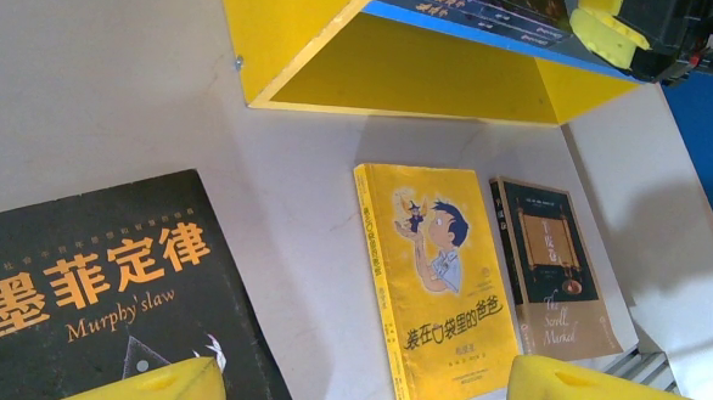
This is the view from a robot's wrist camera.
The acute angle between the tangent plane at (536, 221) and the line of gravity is 88°.
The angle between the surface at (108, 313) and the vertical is 90°.
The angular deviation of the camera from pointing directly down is 42°.
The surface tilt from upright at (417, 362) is 87°.
